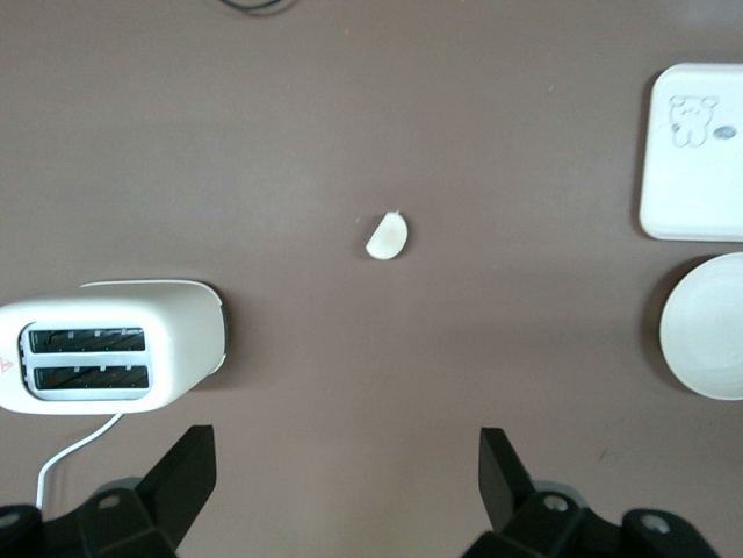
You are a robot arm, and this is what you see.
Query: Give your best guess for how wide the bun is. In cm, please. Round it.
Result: 4cm, roughly.
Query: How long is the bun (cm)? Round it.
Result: Roughly 7cm at its longest.
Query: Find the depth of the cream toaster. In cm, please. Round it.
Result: Estimated at 50cm.
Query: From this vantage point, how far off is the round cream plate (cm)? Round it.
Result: It's roughly 61cm from the lens.
